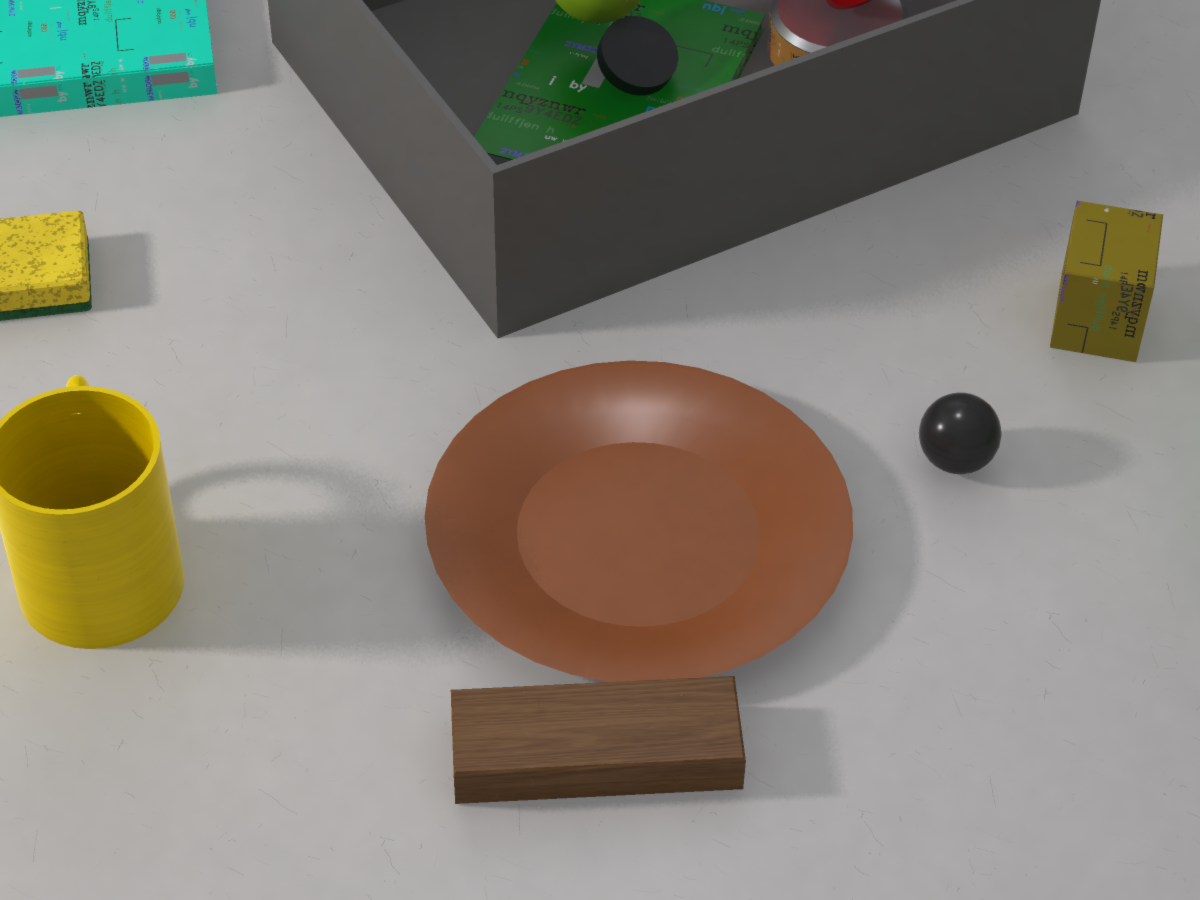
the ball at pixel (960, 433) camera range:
1.26 metres.
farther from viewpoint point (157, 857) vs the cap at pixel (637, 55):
The cap at pixel (637, 55).
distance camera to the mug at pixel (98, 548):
1.16 metres.
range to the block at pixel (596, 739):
1.14 metres.
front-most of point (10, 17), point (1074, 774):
Point (1074, 774).
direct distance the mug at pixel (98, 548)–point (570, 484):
0.25 metres.
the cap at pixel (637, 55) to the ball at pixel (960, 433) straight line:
0.35 metres.
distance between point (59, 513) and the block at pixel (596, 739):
0.27 metres.
